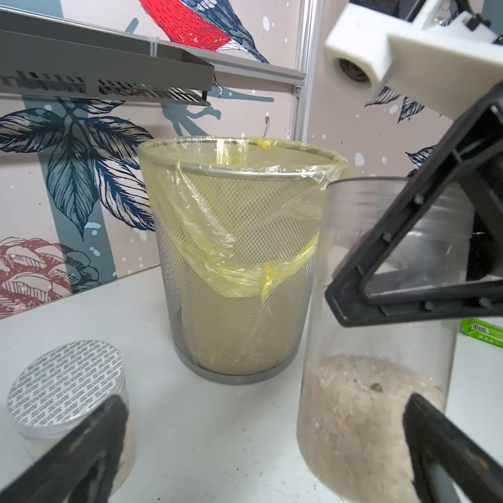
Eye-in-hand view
Fingertips to the bin seen at [241, 322], what's the distance?
=> 252 millimetres.
